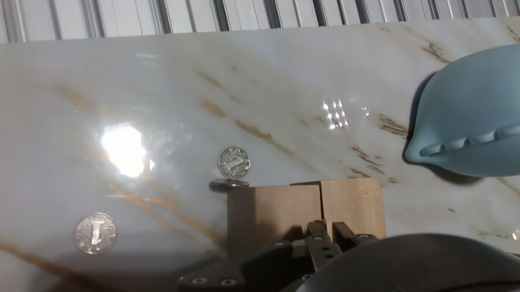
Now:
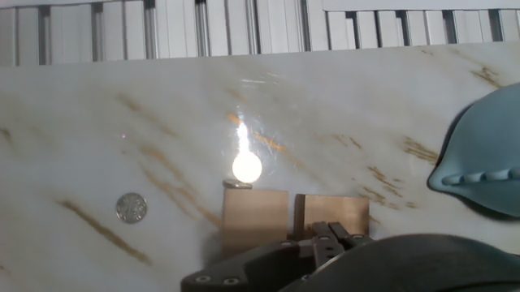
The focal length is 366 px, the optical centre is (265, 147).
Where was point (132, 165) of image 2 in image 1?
[88, 178]
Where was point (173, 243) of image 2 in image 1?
[159, 269]
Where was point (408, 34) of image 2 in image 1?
[365, 10]
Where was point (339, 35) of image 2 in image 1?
[305, 10]
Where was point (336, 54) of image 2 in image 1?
[306, 31]
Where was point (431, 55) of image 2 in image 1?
[389, 32]
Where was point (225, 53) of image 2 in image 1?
[189, 30]
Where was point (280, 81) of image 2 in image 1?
[255, 62]
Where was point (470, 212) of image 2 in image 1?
[438, 179]
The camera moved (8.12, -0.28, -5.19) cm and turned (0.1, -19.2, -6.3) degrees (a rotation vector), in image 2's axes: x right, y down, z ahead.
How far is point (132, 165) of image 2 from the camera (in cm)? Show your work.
Match in image 1: (88, 178)
Lens distortion: small
Corrected for the turn = (88, 178) rotated by (-0.1, 19.2, 6.3) degrees = (220, 164)
Shift in x = 220 − 132 = 88 px
Pixels from centre = 220 − 265 = -45 px
Depth = (focal length × move right − pixels from centre × move ahead) ÷ shift = (366 × 8.12 − (-45) × (-5.19)) ÷ 88 = (2971.92 − 233.55) ÷ 88 = 2738.37 ÷ 88 = 31.1 cm
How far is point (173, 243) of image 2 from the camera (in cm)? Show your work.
Match in image 1: (159, 269)
Lens distortion: small
Corrected for the turn = (159, 269) rotated by (-0.1, 19.2, 6.3) degrees = (272, 259)
Shift in x = 272 − 173 = 99 px
Pixels from centre = 272 − 265 = 7 px
Depth = (focal length × move right − pixels from centre × move ahead) ÷ shift = (366 × 8.12 − 7 × (-5.19)) ÷ 99 = (2971.92 − (-36.33)) ÷ 99 = 3008.25 ÷ 99 = 30.4 cm
